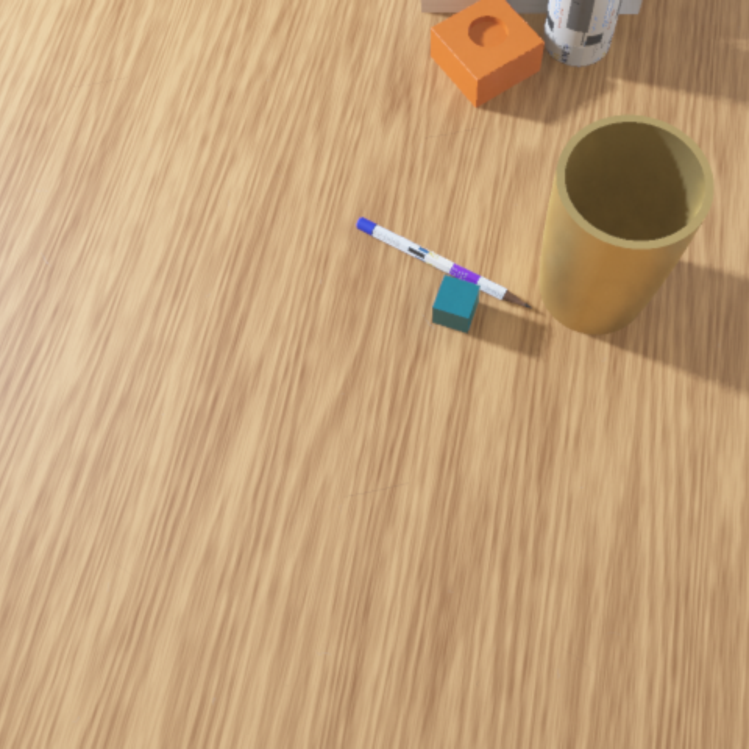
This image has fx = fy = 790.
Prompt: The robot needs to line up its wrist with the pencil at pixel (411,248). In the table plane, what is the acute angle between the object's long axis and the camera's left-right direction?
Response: 31 deg

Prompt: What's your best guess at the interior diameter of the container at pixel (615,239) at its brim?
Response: 8 centimetres

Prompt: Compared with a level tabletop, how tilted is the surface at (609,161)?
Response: 89 deg

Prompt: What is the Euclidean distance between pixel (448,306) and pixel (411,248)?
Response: 6 centimetres

